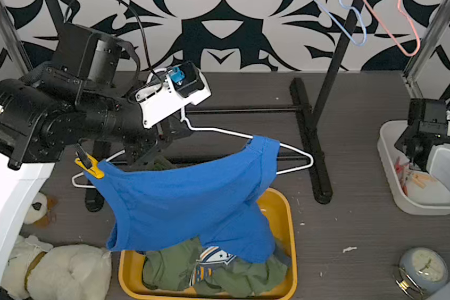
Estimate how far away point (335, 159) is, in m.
1.022
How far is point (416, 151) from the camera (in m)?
0.689
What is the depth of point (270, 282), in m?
0.779
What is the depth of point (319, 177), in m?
0.971
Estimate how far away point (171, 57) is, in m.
1.227
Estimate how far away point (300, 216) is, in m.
0.948
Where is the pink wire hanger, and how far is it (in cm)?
(406, 16), 113.4 cm
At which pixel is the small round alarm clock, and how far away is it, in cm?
(420, 269), 81.9 cm
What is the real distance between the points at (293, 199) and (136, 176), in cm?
48.1
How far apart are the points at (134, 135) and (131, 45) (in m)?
0.112
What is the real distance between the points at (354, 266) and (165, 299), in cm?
41.3
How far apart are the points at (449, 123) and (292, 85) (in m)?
0.457
